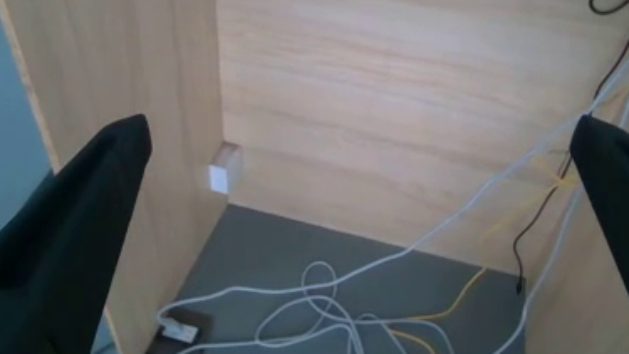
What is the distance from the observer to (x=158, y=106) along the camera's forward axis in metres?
0.920

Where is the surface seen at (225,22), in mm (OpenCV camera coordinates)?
(-174, -301, 1077)

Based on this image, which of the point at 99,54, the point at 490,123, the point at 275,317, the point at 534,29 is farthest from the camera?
the point at 275,317

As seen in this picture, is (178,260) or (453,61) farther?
(178,260)

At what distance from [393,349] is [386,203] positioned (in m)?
0.326

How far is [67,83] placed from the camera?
0.644 m

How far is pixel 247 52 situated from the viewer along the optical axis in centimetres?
111.6

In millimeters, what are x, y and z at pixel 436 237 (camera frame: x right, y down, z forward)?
(297, 147, 1357)

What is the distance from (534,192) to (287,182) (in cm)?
55.8

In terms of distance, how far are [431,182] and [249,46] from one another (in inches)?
19.53

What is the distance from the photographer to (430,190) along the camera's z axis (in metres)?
1.261

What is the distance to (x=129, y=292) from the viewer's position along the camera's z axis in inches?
40.55

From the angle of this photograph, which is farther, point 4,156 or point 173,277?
point 4,156

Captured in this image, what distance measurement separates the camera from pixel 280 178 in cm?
134.7

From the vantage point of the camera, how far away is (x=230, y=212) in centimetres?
143.3

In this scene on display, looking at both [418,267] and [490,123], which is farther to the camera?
[418,267]

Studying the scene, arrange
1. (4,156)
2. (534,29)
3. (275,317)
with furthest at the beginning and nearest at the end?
(4,156) → (275,317) → (534,29)

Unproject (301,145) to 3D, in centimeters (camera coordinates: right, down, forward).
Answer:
(-3.1, -7.2, 125.7)

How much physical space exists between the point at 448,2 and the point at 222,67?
18.73 inches

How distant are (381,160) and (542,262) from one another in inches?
17.33

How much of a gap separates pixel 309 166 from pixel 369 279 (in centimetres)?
30.4

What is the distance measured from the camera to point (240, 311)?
127.9cm

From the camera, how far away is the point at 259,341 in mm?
1239
